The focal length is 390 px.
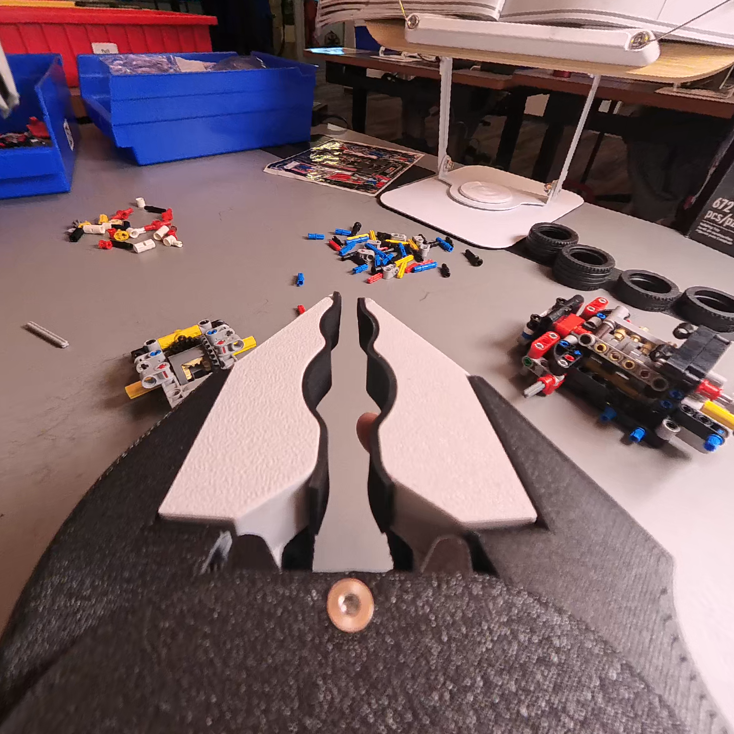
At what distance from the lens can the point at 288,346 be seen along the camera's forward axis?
0.10 meters

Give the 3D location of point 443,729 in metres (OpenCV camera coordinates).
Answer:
(0.008, 0.037, 0.044)

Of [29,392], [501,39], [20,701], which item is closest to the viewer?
[20,701]

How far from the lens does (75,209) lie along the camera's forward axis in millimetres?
379

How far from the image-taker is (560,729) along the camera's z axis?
0.146 ft

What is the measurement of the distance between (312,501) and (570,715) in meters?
0.04

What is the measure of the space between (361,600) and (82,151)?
694mm

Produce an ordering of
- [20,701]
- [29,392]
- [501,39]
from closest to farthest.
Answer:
1. [20,701]
2. [29,392]
3. [501,39]

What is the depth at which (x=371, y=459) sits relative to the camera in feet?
0.25

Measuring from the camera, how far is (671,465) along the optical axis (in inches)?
8.43

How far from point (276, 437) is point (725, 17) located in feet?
1.37

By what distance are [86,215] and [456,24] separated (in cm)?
39.8

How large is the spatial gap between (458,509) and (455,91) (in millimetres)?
1962

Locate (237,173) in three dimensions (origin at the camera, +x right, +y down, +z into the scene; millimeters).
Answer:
(-173, -257, 481)

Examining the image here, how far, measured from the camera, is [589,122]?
4.726ft

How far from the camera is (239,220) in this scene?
38.4 cm

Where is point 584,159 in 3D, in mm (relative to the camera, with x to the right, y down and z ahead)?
(1318, -1281, 2314)

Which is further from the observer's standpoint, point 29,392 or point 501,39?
point 501,39

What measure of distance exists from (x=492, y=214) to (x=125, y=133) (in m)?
0.45

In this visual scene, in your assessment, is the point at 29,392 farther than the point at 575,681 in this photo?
Yes

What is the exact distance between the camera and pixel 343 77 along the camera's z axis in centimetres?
194.4

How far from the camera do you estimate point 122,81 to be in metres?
0.40

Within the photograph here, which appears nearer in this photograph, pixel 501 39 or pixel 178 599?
pixel 178 599
